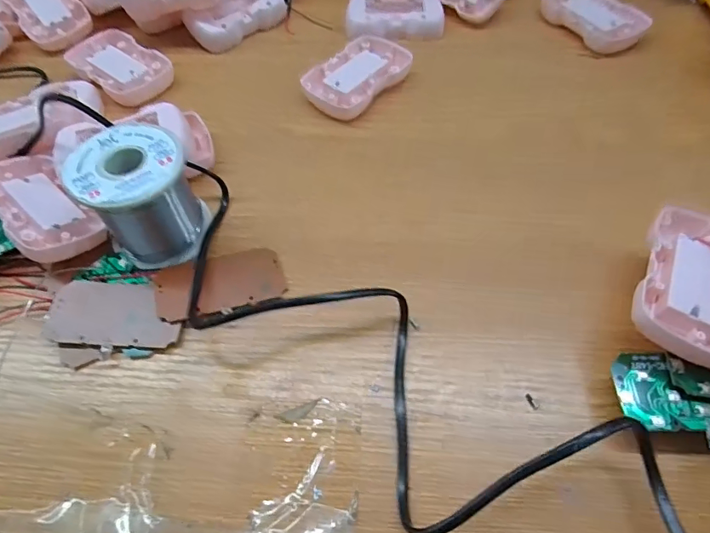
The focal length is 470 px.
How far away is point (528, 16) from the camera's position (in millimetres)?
423

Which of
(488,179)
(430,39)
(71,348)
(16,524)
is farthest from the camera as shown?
(430,39)

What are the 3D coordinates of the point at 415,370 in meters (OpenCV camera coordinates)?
(0.032, 0.056, 0.254)

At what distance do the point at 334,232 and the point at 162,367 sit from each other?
12.9 cm

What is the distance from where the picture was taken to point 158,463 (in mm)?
233

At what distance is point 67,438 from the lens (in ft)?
0.778

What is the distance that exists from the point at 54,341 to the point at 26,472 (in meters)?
0.069

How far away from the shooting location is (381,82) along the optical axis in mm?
371

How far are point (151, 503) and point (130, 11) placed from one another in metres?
0.395

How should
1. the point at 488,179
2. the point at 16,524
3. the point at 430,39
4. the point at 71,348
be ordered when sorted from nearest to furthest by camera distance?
the point at 16,524 < the point at 71,348 < the point at 488,179 < the point at 430,39

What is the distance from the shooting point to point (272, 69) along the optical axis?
15.89 inches

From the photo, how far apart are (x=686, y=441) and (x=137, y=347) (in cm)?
28.0

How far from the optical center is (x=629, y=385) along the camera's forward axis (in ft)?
0.753

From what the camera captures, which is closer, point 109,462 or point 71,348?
point 109,462

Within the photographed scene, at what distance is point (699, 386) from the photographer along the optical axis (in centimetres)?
22.5

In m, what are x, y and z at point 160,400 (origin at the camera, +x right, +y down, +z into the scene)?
(-0.102, 0.070, 0.248)

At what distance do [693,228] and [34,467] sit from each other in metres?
0.364

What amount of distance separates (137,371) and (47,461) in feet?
0.184

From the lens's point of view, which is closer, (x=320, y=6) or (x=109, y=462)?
(x=109, y=462)

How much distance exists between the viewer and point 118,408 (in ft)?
0.810

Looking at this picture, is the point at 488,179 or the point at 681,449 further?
the point at 488,179

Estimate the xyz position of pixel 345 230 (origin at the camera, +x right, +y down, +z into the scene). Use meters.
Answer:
(-0.006, -0.023, 0.306)

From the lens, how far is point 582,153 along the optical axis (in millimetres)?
326
